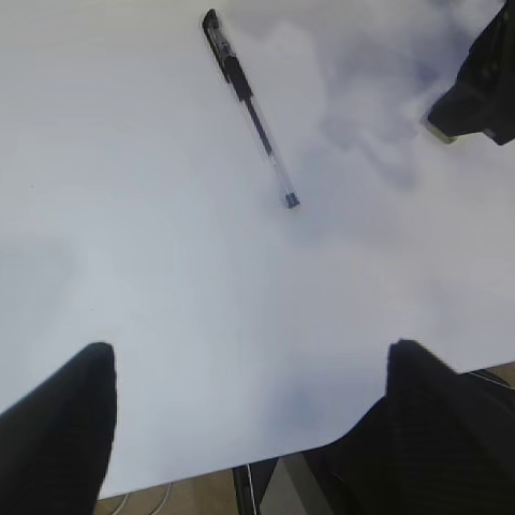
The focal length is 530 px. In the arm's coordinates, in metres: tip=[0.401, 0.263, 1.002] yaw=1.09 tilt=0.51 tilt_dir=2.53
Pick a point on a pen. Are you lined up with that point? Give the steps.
Pen: pixel (222, 48)
Where the gripper would land: (223, 334)
Offset right in the image ≈ -0.002 m
Offset up in the image ≈ 0.197 m
Image right, in the arm's axes = (cos(yaw), sin(yaw)) = (cos(1.09), sin(1.09)) = (0.462, 0.887)
Image up, in the arm's axes = (-sin(yaw), cos(yaw)) = (-0.887, 0.462)
Move = offset right × image right + offset up × image up = -0.002 × (0.462, 0.887) + 0.197 × (-0.887, 0.462) = (-0.176, 0.089) m
Target = tip + move = (0.401, 0.263) + (-0.176, 0.089) = (0.225, 0.352) m
Distance to move = √((-0.176)² + 0.089²) = 0.197 m
Lined up (within 0.02 m)? 0.197 ≥ 0.02, so no
